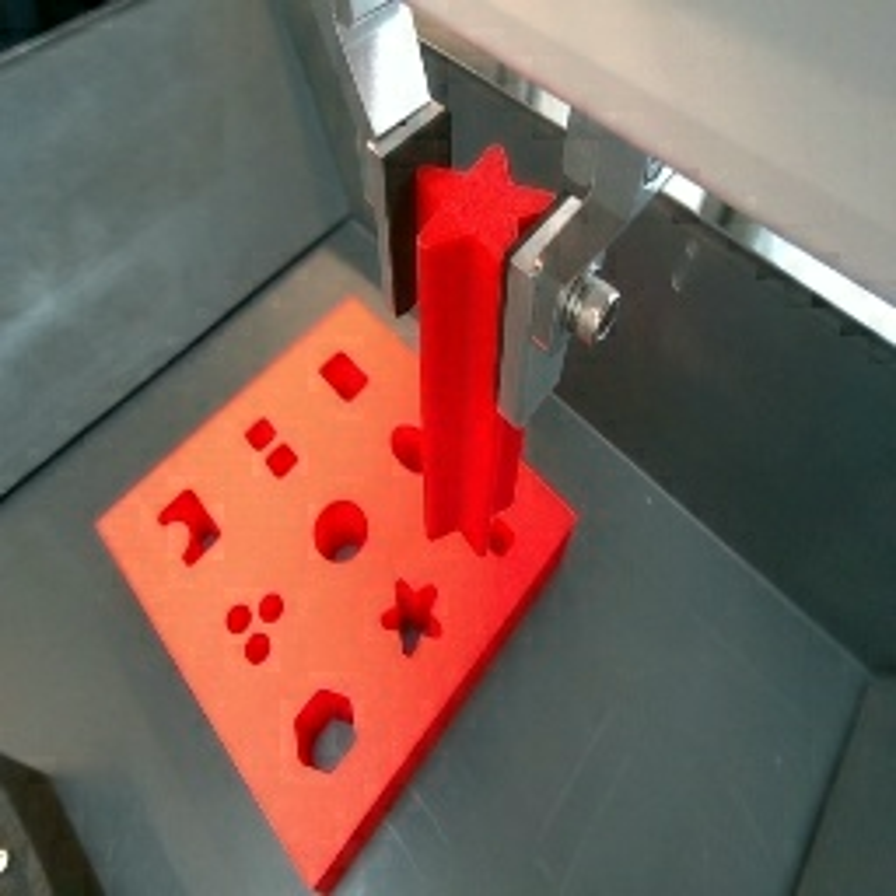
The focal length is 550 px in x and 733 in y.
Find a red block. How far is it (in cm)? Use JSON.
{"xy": [285, 561], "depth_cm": 35.3}
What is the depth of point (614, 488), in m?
0.439
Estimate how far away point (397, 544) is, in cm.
36.0
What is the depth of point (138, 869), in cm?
32.1
